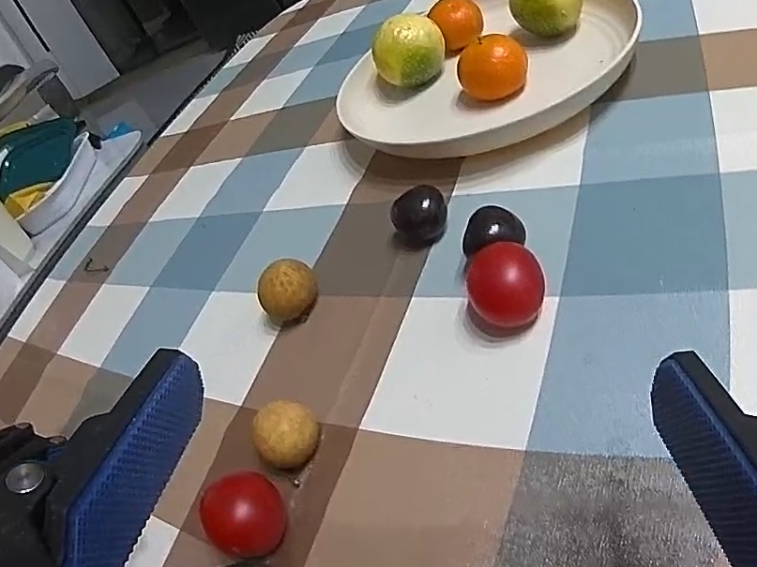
(1) If the image were flipped horizontally, which would be further left, the small yellow-brown fruit at pixel [288, 429] or the orange at pixel [492, 66]?
Solution: The orange.
(2) If this photo were flipped left to right, would the orange at pixel [492, 66] appear to the right or left of the small yellow-brown fruit at pixel [288, 429]?
Solution: Left.
